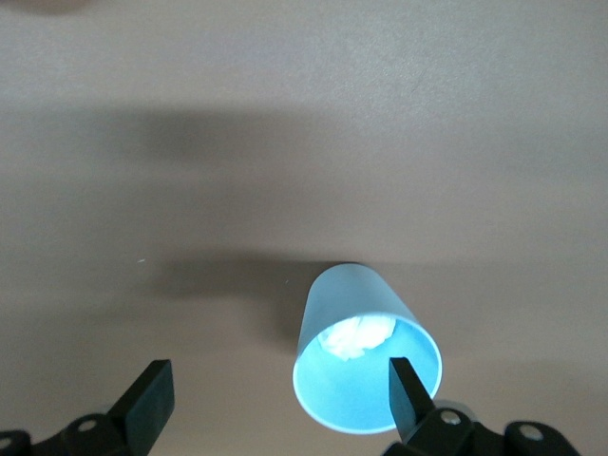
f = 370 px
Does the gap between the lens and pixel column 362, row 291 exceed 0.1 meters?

Yes.

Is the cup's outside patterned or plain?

The outside of the cup looks plain, with no visible pattern or markings.

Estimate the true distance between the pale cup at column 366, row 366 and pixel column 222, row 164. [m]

It comes to 0.16 meters.

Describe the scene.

A light blue cup lies on a plain greyish-beige surface with its open end facing the camera, and something white can be seen inside it. Two black gripper fingers reach in from the bottom of the view, the right one overlapping the cup's opening. Soft shadows fall across the surface.

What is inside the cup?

something white and crumpled-looking

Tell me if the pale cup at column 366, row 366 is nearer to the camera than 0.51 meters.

Yes.

